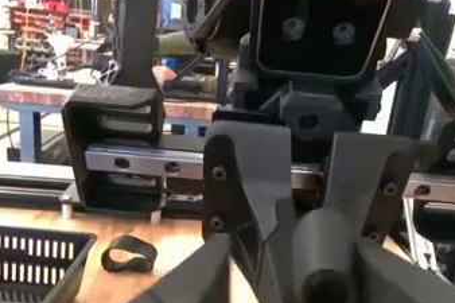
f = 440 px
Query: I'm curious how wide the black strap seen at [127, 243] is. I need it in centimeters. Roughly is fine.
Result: 3
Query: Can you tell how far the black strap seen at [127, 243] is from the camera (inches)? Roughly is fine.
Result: 17
